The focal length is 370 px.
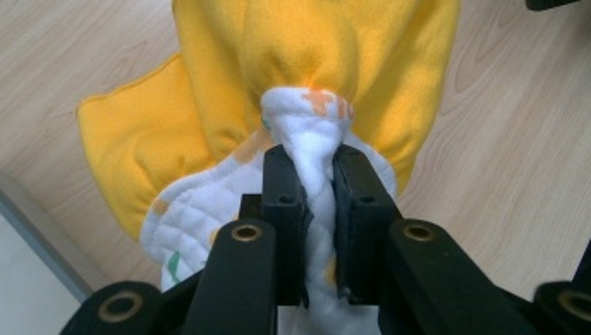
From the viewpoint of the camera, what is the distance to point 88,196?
0.301m

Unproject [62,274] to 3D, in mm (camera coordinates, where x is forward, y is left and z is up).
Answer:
(192, 124, -57)

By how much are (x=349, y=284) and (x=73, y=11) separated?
1.408ft

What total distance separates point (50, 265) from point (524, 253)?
0.310 meters

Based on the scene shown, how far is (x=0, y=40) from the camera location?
1.192ft

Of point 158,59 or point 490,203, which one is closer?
point 490,203

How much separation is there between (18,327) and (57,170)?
12.3cm

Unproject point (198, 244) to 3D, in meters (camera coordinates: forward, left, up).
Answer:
(0.110, 0.029, -0.023)

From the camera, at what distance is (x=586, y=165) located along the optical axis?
0.304 metres

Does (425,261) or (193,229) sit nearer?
(425,261)

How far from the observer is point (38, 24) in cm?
37.0

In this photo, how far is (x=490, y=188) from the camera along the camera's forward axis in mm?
299

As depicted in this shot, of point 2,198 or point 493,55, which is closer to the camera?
point 2,198

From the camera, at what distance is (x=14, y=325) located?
0.267 metres

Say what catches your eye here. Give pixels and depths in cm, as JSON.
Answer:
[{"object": "bunched yellow fleece garment", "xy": [313, 42], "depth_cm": 8.3}]

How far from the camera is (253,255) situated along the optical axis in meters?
0.065

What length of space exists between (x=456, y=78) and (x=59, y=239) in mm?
344

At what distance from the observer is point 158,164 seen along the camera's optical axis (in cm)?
12.6
